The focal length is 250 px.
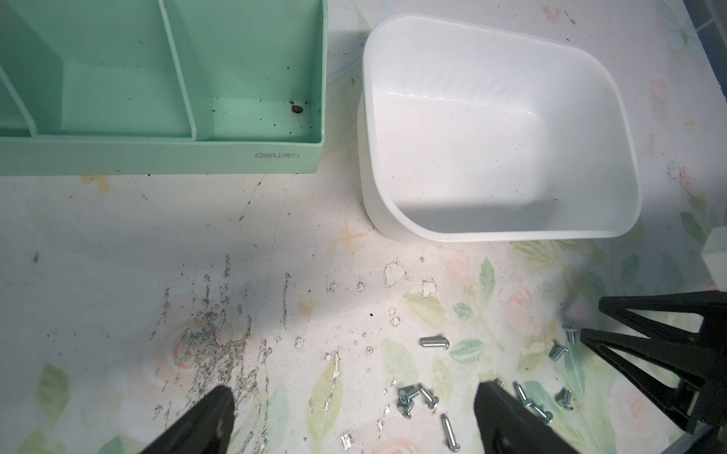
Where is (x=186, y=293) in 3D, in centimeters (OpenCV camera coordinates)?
(-12.3, 3.5, 18.5)

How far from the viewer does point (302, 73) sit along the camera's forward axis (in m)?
0.198

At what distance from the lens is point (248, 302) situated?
19.4 cm

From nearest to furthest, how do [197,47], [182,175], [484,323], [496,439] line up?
1. [496,439]
2. [197,47]
3. [182,175]
4. [484,323]

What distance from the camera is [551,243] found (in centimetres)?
27.5

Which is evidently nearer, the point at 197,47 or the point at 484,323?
the point at 197,47

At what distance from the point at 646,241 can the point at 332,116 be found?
39.8 cm

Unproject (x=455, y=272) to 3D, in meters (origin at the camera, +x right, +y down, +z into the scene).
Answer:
(0.093, 0.028, 0.240)

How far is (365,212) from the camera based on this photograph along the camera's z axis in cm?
22.8

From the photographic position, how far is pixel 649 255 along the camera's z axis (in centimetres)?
30.8

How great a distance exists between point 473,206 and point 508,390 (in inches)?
6.44

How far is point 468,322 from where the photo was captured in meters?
0.235

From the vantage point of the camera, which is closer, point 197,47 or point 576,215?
point 197,47

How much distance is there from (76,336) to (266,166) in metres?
0.163

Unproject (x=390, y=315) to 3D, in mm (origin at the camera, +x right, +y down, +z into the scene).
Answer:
(29, 60, 219)

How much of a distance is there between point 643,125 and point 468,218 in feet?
1.028

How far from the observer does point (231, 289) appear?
0.632 ft

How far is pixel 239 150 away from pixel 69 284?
140 millimetres

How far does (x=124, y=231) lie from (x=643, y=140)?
1.901ft

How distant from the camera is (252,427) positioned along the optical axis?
182 mm

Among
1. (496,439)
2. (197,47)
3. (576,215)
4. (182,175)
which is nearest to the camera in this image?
(496,439)

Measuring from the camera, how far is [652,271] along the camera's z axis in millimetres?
305

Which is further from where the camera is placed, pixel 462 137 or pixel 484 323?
pixel 462 137
